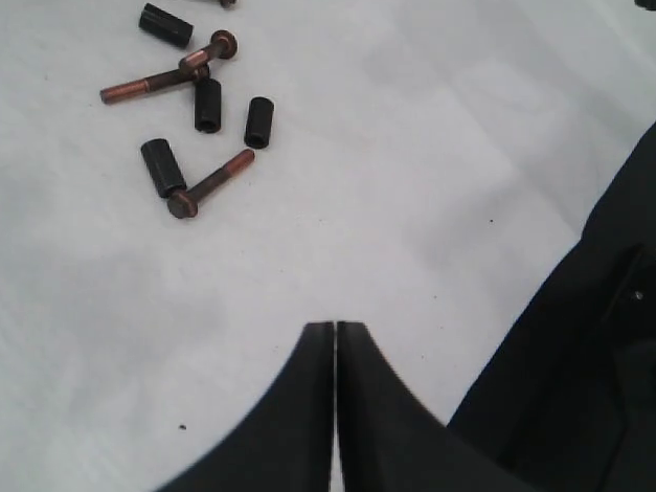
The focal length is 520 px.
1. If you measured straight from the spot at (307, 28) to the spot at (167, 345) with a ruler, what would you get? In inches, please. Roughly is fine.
12 in
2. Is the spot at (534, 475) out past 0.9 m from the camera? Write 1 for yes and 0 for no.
0
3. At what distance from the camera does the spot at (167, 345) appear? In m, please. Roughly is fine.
Roughly 0.31 m from the viewpoint.
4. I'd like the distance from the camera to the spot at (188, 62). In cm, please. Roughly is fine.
36 cm from the camera.
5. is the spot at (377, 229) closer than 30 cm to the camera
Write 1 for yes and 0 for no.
0
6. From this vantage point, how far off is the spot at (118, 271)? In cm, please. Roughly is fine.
31 cm or so.
